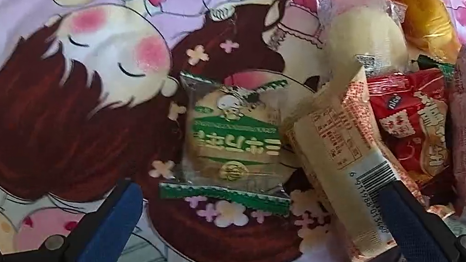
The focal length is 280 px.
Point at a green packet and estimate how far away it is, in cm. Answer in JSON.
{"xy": [231, 158], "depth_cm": 13.6}
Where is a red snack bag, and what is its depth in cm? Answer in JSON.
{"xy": [409, 104], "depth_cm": 14.6}
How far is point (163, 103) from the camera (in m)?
0.160
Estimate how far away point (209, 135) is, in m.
0.138
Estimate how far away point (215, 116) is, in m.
0.144
